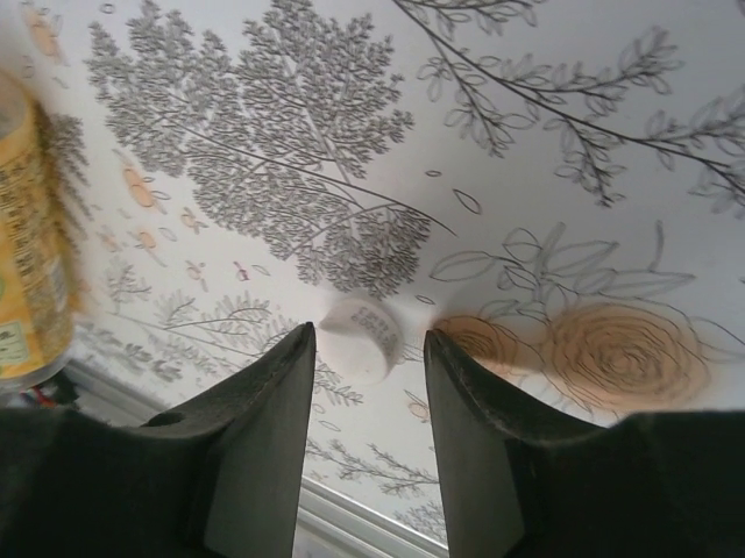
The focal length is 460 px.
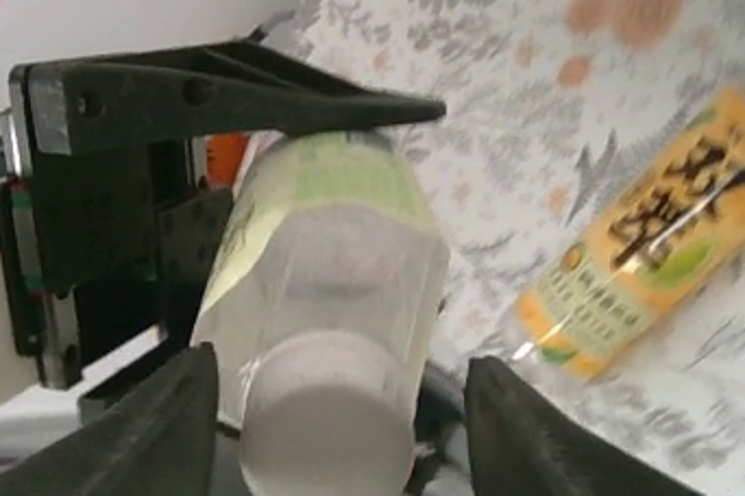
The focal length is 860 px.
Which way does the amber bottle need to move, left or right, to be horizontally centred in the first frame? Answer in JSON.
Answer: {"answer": "right"}
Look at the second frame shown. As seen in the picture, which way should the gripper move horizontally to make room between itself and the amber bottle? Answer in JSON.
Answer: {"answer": "left"}
